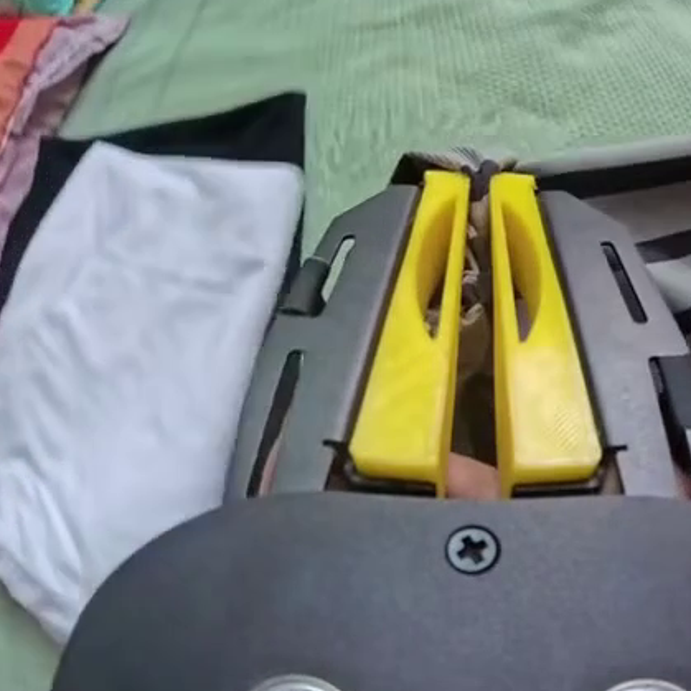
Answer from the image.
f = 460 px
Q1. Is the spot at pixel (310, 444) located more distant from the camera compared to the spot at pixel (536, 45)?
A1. no

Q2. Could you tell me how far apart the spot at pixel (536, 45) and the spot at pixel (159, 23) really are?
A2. about 17.6 inches

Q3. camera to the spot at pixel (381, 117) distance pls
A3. about 12.9 inches

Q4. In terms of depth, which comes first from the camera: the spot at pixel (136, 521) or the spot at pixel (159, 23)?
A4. the spot at pixel (136, 521)

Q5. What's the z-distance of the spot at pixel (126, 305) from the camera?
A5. about 11.9 inches

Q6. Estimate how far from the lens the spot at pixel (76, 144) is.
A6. about 14.9 inches

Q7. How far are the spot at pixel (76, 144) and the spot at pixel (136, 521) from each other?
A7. about 12.9 inches

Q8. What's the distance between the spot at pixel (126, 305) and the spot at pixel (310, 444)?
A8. about 10.6 inches

